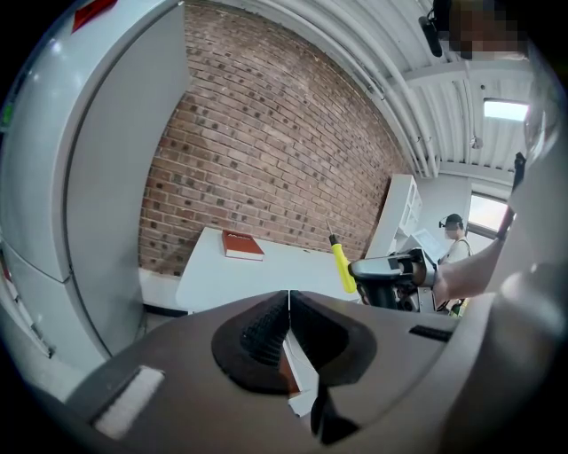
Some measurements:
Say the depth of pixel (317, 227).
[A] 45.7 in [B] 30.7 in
A

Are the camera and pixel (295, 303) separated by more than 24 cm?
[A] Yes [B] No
B

